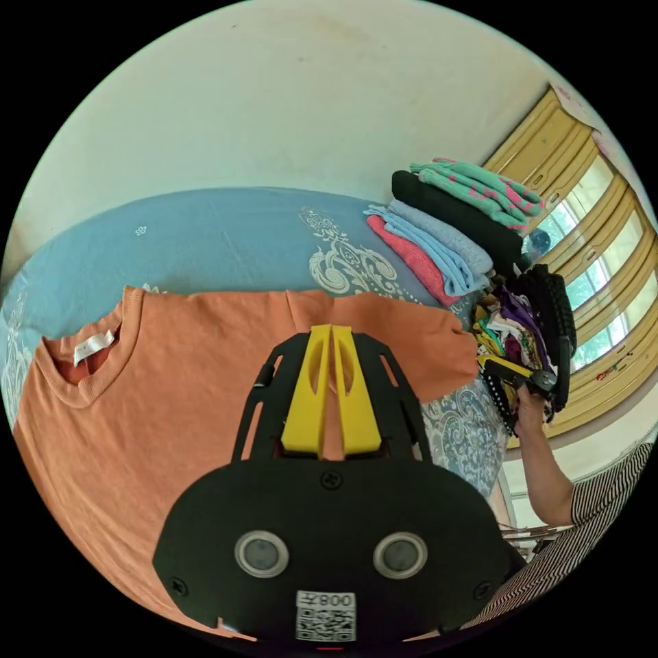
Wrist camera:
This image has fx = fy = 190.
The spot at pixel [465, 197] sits 42.1cm from the camera.
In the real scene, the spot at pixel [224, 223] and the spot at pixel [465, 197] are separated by 71.7cm, point to point.
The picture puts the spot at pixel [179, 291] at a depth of 29.6cm.
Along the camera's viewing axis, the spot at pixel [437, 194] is 49.0cm out.
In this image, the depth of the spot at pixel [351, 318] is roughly 41.4cm.
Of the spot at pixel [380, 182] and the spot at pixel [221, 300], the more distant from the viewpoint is the spot at pixel [380, 182].
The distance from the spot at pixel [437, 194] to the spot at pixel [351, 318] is 55.0cm.
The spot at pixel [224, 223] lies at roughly 41.5cm from the camera.
